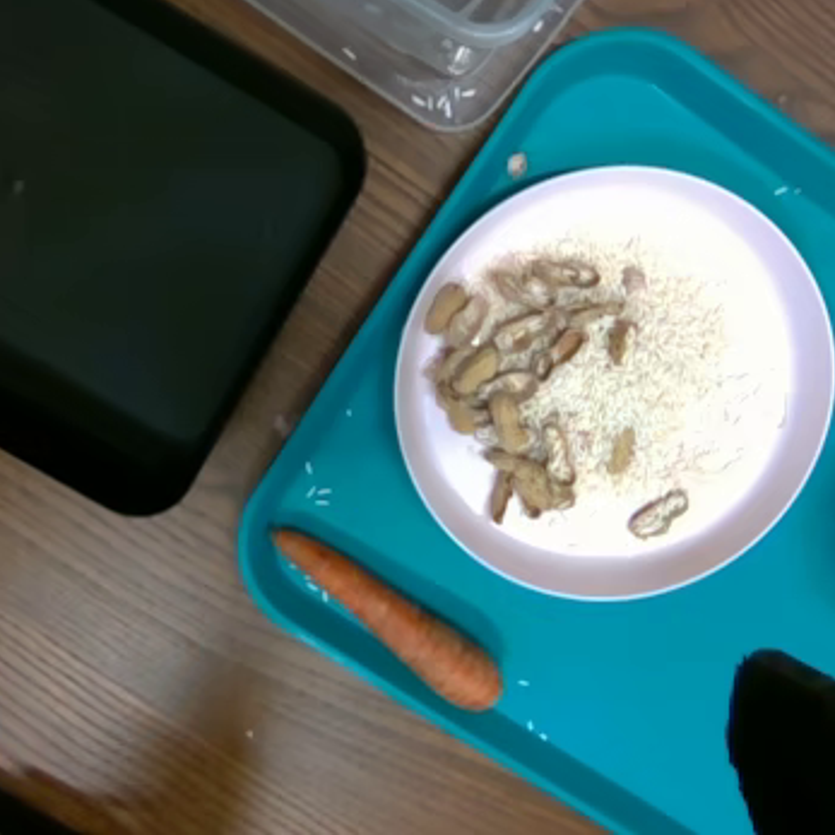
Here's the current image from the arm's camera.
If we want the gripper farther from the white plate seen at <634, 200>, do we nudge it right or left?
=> left
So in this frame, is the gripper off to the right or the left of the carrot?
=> left
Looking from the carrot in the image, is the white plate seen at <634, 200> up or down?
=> up
